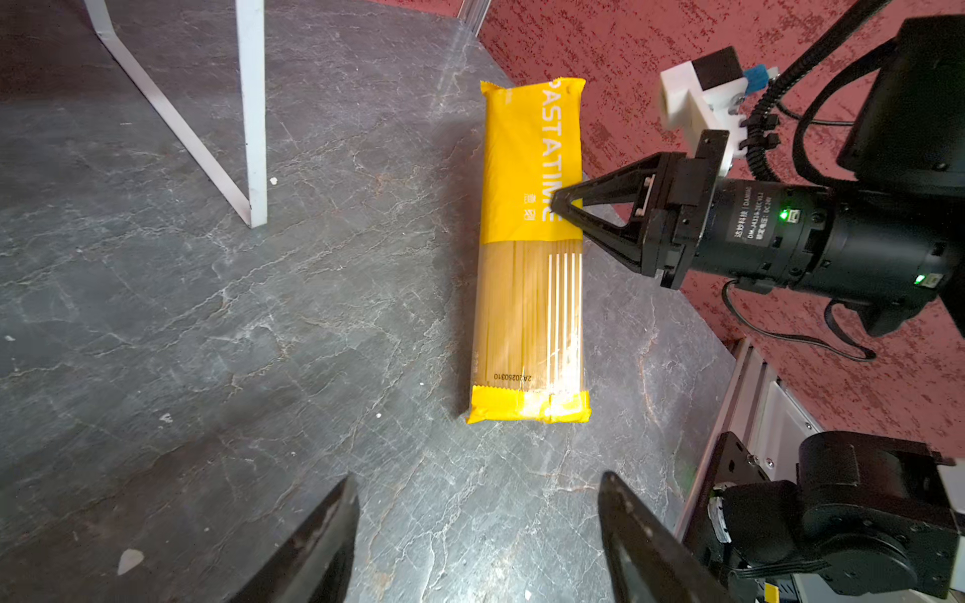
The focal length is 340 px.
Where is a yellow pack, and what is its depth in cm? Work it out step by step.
Pixel: (527, 335)
Opposite edges: (525, 86), (529, 419)
Size in the image = √((529 − 525)² + (419 − 86)²) = 333 px
Real size ≈ 25.8 cm
Distance = focal length × real size ÷ size in the image = 340 × 25.8 ÷ 333 = 26.3 cm
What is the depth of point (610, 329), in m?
0.39
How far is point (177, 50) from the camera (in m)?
0.30
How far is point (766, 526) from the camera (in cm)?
27.2
